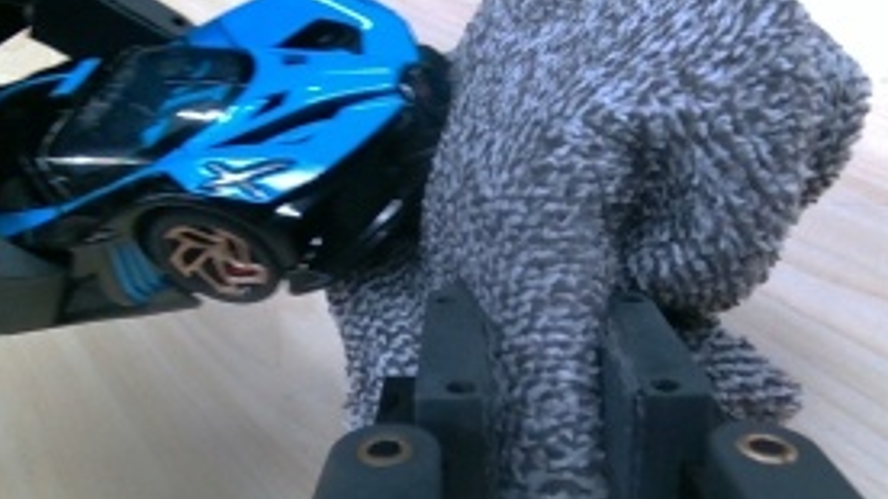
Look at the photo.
<question>From the camera, how far is the car at (201, 165)?</question>
<answer>4.2 inches</answer>
<question>Camera-wise, the grey knitted cloth at (661, 94) or the wheel at (213, 259), which is closer?</question>
<answer>the grey knitted cloth</answer>
<question>How broad is the wheel at (213, 259)?</question>
<answer>0.9 inches</answer>
